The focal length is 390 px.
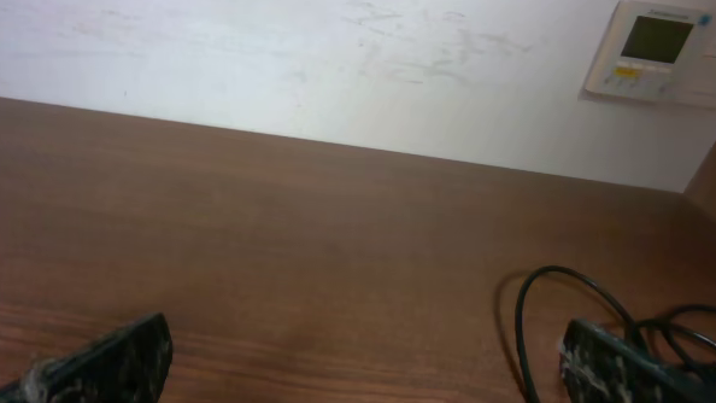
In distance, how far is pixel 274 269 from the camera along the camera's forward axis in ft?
1.18

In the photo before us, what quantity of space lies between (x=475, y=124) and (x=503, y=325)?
1.191ft

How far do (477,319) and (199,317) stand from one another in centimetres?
23.0

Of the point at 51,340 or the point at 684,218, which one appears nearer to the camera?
the point at 51,340

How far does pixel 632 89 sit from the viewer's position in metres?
0.57

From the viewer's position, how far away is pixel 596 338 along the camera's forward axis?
79 millimetres

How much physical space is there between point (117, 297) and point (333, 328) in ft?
0.56

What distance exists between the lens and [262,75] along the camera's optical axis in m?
0.58

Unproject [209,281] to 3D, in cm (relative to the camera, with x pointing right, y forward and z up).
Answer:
(-12.7, 33.5, -6.9)

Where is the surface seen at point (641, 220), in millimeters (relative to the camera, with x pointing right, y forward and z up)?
(405, 549, -27)

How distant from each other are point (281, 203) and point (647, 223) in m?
0.50

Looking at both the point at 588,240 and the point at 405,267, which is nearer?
the point at 405,267

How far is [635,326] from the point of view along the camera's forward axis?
0.35 metres

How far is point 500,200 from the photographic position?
1.773 ft

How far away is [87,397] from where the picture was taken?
6.9 cm

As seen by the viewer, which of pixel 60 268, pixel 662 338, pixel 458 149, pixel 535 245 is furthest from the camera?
pixel 458 149

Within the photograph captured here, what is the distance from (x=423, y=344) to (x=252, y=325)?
0.13 m

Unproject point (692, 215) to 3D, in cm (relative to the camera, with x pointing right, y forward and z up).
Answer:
(51.0, 58.5, -2.1)

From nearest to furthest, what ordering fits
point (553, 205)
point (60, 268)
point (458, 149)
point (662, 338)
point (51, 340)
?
point (51, 340), point (60, 268), point (662, 338), point (553, 205), point (458, 149)

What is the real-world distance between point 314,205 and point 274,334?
19.3 centimetres

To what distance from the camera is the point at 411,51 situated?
0.56 metres

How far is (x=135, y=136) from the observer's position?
0.55 m

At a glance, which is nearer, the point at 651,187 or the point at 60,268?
the point at 60,268
